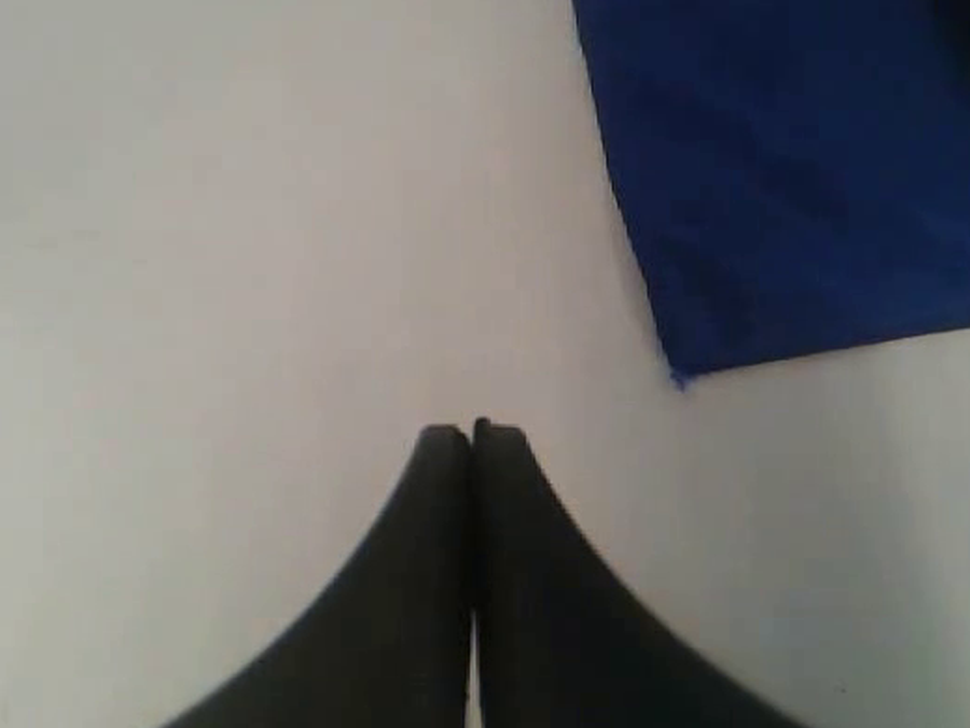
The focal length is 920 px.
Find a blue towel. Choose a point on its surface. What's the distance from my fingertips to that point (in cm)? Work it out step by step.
Where the fingertips would meet: pixel (470, 492), depth ≈ 12.0 cm
Blue towel: pixel (823, 187), depth ≈ 29.6 cm
Forward = object depth - fingertip depth = 29.6 - 12.0 = 17.6 cm
Right of the fingertips ≈ 11.6 cm
Down from the fingertips ≈ -5.1 cm
Straight-line distance = √(forward² + right² + down²) = √(17.6² + 11.6² + (-5.1)²) = 21.7 cm
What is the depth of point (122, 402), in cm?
25.3
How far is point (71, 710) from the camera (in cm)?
22.8
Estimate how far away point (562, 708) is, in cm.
6.2
